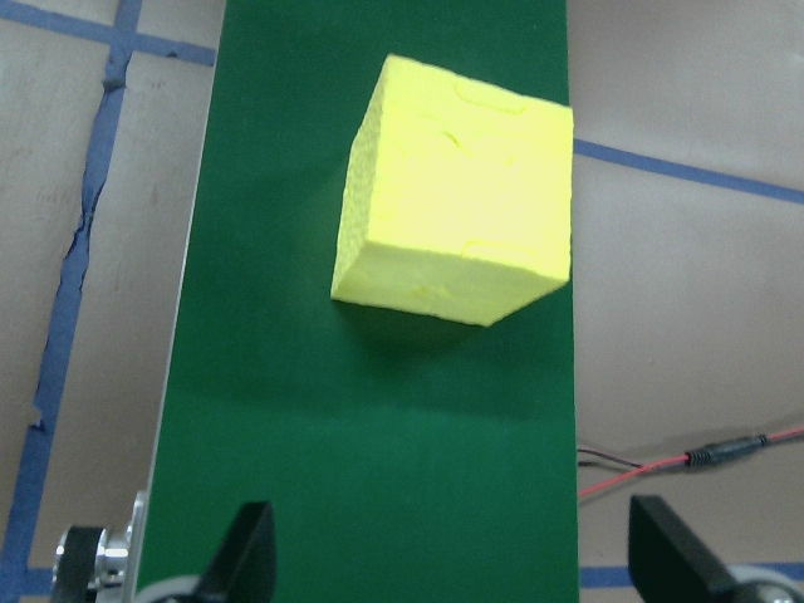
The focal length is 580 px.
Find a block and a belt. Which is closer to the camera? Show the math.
Block: at (454, 191), depth: about 16.5 cm
Belt: at (377, 441), depth: about 20.4 cm
Comparison: 16.5 < 20.4
Closer: block
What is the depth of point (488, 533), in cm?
20.7
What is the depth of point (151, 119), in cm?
27.9
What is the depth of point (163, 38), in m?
0.29
